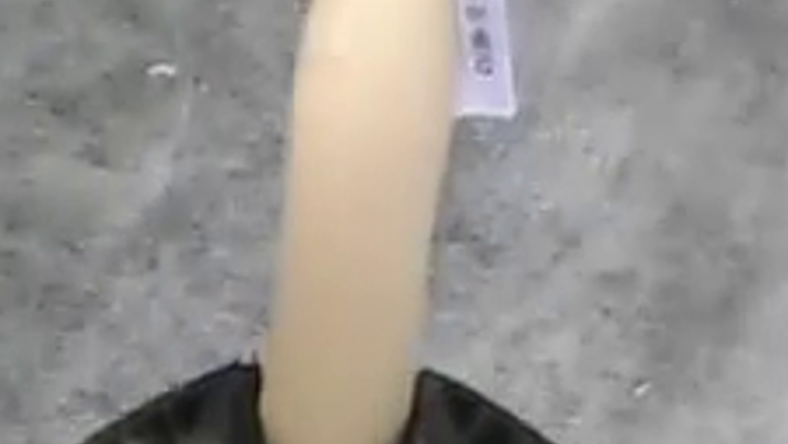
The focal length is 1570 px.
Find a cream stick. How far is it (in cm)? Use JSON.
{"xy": [372, 113], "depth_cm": 11.4}
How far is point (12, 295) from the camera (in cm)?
20.1
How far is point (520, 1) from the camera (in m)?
0.168
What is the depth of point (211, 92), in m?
0.184
